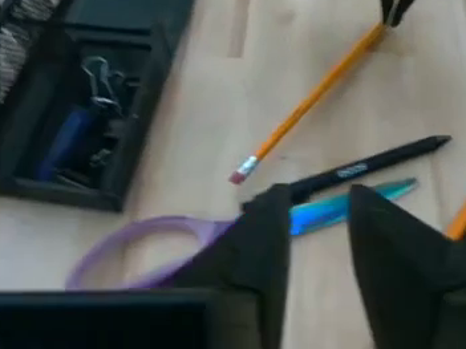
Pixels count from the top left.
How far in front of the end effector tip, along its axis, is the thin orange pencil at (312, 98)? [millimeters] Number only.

192

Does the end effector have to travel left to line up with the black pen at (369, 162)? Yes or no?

no

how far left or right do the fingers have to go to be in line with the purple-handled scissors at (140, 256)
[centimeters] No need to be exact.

9 left

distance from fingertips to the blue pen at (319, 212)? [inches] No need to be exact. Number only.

6

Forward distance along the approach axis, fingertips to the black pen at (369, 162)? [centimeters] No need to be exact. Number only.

15

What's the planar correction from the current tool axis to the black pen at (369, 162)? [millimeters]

45 right; 59 down

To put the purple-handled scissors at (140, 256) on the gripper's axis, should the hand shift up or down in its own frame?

down

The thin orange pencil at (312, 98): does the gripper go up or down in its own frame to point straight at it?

down

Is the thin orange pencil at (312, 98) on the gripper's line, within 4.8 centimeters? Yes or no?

yes

